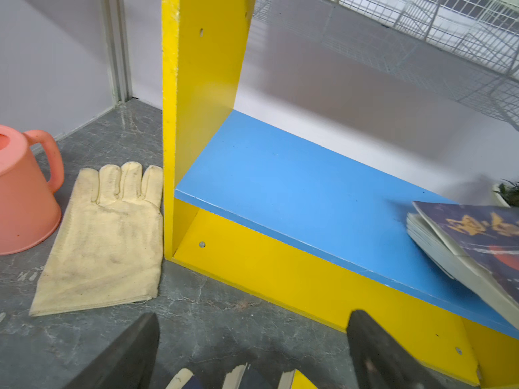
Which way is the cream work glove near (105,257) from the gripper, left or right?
Left
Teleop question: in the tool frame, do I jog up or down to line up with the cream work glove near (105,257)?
Down
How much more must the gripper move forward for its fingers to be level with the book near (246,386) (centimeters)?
Roughly 5 cm
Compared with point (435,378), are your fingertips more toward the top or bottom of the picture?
Top
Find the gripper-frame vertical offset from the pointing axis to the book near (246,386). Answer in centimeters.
Down: 16 cm
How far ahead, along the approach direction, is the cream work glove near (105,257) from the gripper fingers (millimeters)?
Roughly 183 mm
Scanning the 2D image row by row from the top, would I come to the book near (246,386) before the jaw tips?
No
